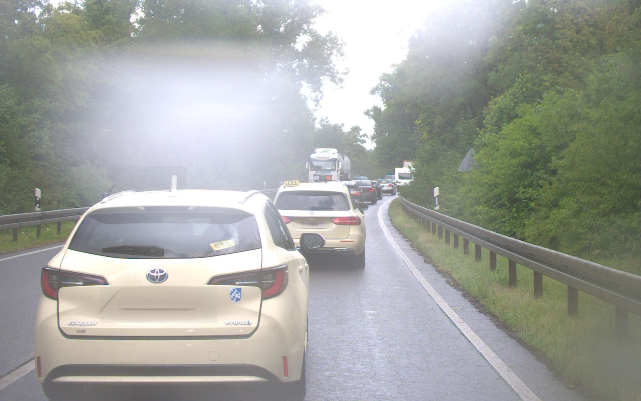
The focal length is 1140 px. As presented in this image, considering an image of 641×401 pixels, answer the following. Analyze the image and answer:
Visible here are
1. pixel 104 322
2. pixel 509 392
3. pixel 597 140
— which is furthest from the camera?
pixel 597 140

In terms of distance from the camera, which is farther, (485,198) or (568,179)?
(485,198)

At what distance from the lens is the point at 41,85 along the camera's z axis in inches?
1706

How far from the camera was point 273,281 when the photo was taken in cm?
691

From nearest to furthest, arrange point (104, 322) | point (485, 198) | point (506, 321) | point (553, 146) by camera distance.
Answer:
1. point (104, 322)
2. point (506, 321)
3. point (553, 146)
4. point (485, 198)

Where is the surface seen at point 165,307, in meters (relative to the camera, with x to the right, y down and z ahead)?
(-0.90, 0.65, 6.74)

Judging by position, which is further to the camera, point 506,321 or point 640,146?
point 640,146

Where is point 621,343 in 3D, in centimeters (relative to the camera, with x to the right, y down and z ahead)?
(263, 126, 994)

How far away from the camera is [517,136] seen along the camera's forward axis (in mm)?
34277

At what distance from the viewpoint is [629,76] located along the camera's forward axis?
26.2 meters

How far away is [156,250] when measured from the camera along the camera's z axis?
7283mm

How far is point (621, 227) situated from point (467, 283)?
6414 mm

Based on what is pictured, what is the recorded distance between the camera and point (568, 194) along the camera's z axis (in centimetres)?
2609

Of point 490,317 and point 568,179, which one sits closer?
point 490,317

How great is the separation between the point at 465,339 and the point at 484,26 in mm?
44267

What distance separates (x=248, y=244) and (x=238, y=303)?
38 cm

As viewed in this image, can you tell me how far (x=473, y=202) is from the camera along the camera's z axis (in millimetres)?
38299

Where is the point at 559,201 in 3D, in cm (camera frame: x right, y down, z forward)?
(549, 11, 2608)

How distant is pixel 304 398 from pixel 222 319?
2.91ft

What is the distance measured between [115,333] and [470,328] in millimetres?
5847

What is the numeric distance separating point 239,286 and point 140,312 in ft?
1.97

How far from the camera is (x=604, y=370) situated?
860cm

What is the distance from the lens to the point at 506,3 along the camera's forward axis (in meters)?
48.5
